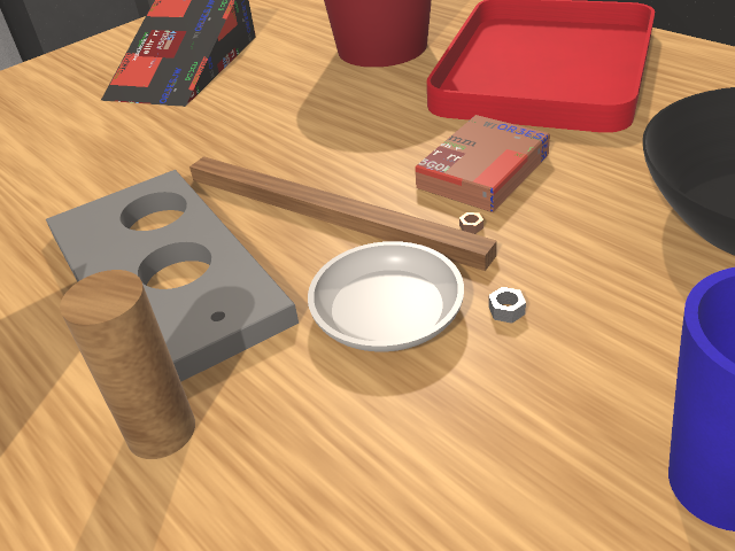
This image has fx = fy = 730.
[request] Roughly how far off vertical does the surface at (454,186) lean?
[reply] 0°.
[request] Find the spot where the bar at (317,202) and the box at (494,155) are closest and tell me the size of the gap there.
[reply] 1 inch.
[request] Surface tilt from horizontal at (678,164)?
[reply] 51°.
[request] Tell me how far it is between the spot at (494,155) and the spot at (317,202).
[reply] 4 inches.
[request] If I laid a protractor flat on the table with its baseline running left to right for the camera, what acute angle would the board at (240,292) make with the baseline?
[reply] 57°.
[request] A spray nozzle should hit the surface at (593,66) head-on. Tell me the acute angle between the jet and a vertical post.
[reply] 0°.
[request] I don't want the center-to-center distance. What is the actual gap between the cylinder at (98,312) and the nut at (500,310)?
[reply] 5 inches.
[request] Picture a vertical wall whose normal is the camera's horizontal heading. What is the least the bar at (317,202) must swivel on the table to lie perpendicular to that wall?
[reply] 53°.
